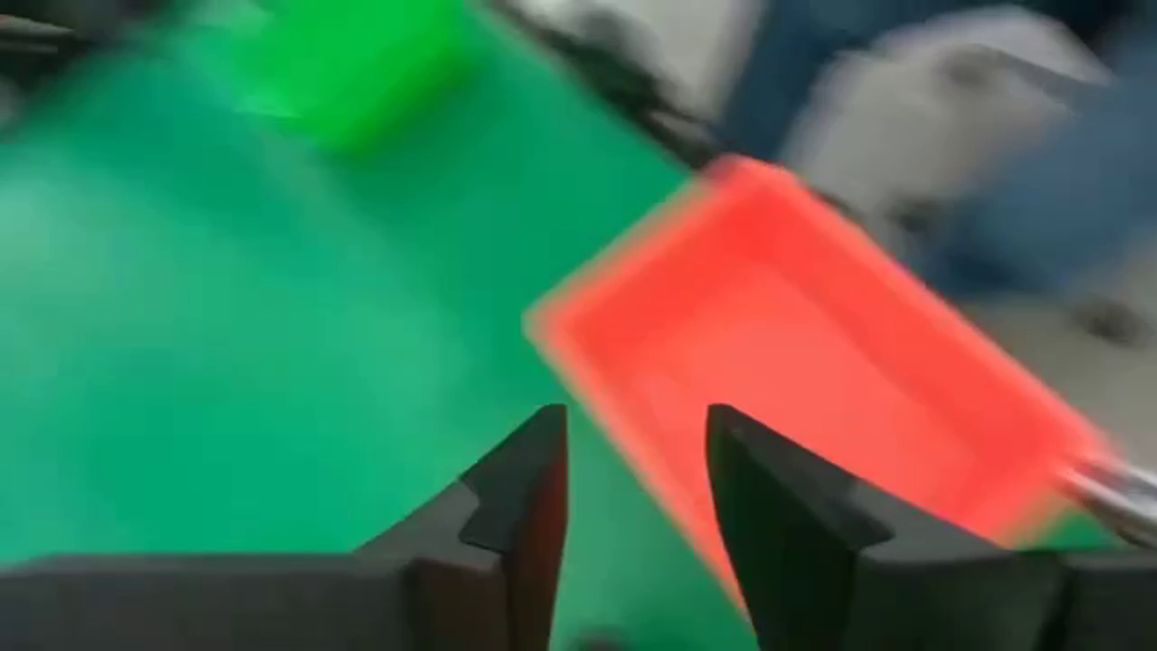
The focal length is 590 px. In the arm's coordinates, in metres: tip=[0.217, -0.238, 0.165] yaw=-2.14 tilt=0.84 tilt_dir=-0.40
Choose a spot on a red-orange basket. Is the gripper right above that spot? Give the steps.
Red-orange basket: pixel (814, 344)
Going straight down, the gripper lands at: (684, 552)
Offset right in the image ≈ 0.066 m
Offset up in the image ≈ 0.083 m
Image right, in the arm's axes = (cos(yaw), sin(yaw)) = (cos(-2.14), sin(-2.14)) = (-0.539, -0.842)
Image up, in the arm's axes = (-sin(yaw), cos(yaw)) = (0.842, -0.539)
Move = offset right × image right + offset up × image up = 0.066 × (-0.539, -0.842) + 0.083 × (0.842, -0.539) = (0.034, -0.100) m
Target = tip + move = (0.217, -0.238) + (0.034, -0.100) = (0.251, -0.338) m
Distance to move = √(0.034² + (-0.100)²) = 0.106 m
Lined up (within 0.02 m)? 0.106 ≥ 0.02, so no
